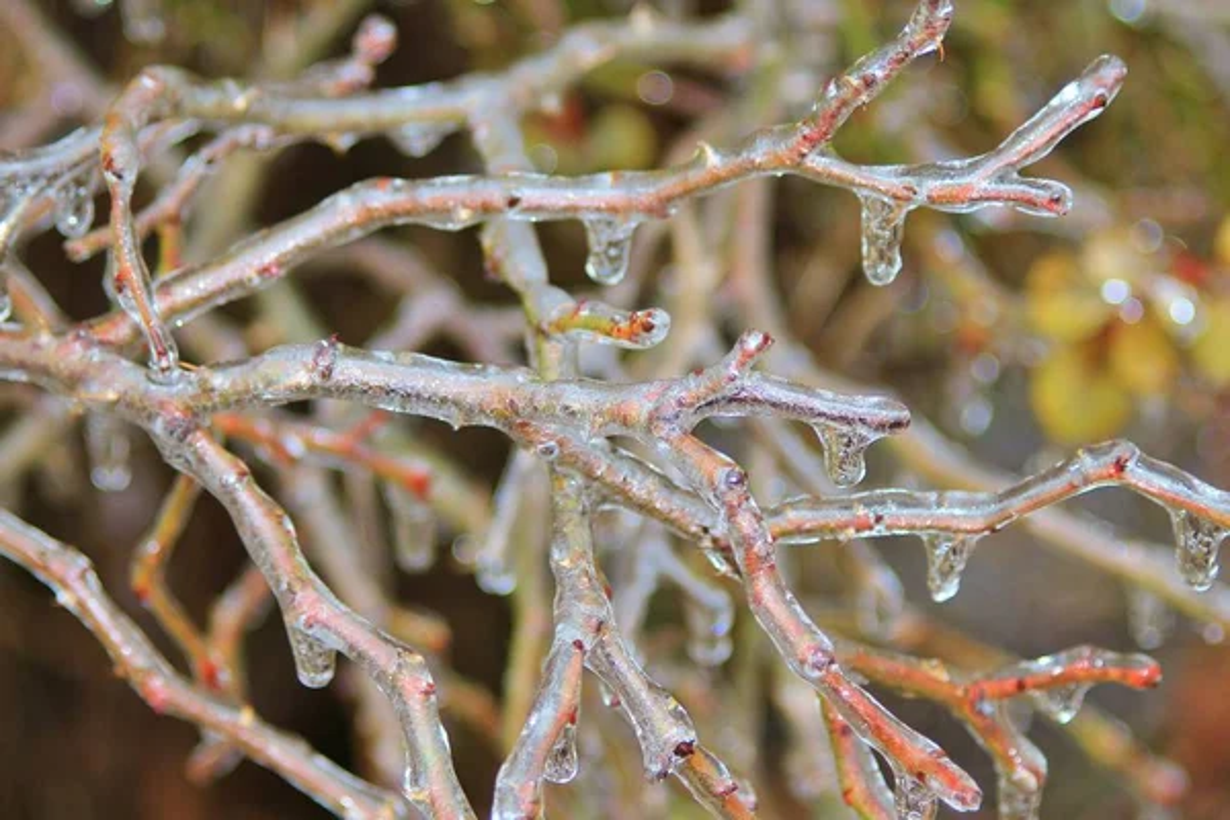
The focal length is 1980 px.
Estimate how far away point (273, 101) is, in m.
0.28
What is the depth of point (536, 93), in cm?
32.3
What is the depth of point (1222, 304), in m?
0.37
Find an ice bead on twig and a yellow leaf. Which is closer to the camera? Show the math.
Ice bead on twig: pixel (882, 236), depth ≈ 25.0 cm
Yellow leaf: pixel (1062, 300), depth ≈ 37.8 cm
Comparison: 25.0 < 37.8
Closer: ice bead on twig
